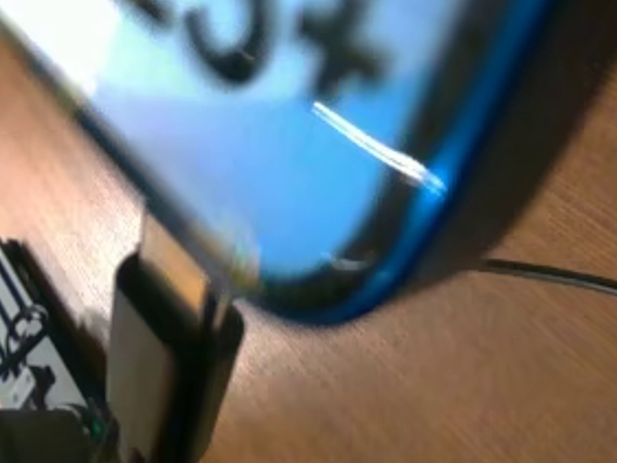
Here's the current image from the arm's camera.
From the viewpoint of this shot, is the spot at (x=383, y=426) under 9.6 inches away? nope
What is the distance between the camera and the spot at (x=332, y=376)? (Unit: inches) It's 14.5 inches away.
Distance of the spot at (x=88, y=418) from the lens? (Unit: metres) About 0.416 metres from the camera.
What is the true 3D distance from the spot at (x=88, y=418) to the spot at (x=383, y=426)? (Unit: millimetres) Estimated: 180 millimetres.
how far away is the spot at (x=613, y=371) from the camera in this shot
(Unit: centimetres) That's 30.4 centimetres.
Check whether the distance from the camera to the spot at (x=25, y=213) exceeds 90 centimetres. nope
